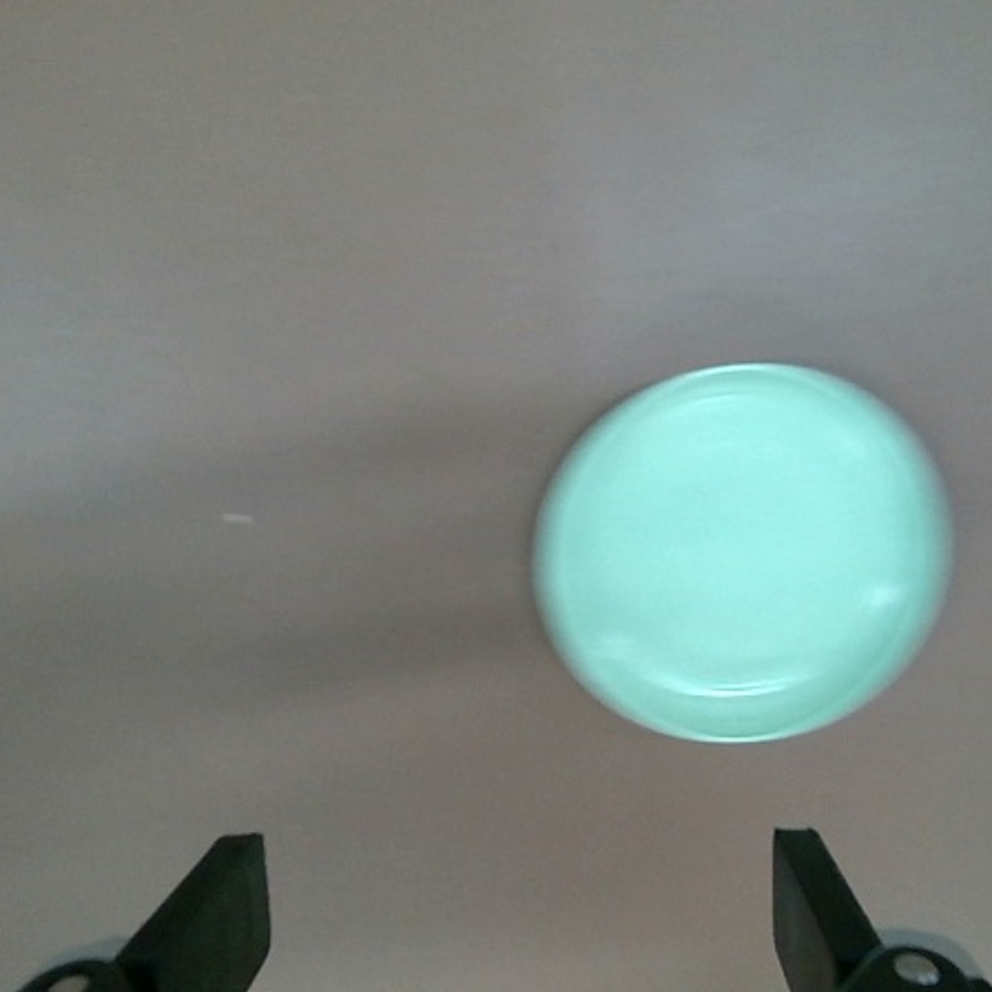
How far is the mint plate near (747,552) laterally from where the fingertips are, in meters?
0.104 meters to the right

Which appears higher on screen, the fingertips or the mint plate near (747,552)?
the mint plate near (747,552)

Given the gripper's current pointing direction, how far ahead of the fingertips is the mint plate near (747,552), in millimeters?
~292 millimeters

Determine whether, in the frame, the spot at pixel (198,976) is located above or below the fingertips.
below

